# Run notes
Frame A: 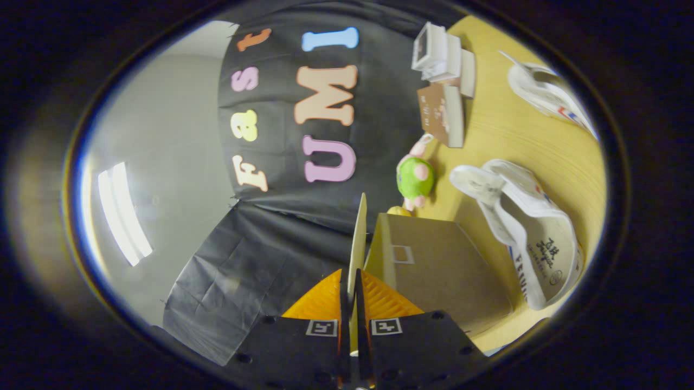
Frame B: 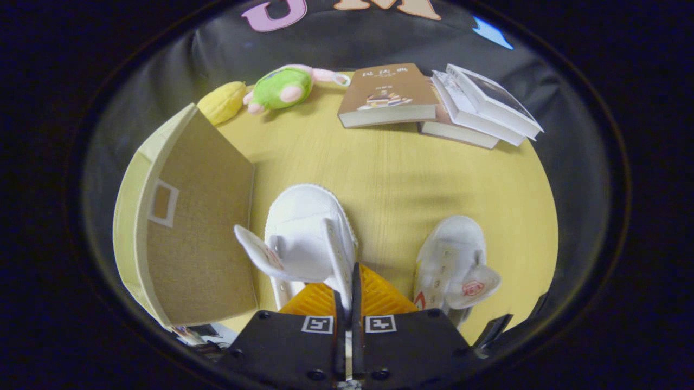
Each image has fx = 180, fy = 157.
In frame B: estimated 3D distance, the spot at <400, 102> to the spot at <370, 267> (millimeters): 271
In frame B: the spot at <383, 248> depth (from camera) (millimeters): 214
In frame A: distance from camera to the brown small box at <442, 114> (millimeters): 331
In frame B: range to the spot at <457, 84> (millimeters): 260
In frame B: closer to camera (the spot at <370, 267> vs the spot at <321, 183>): spot at <370, 267>
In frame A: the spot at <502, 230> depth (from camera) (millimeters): 122
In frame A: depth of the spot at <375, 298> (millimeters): 93
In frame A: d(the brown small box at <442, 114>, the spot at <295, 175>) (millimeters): 952
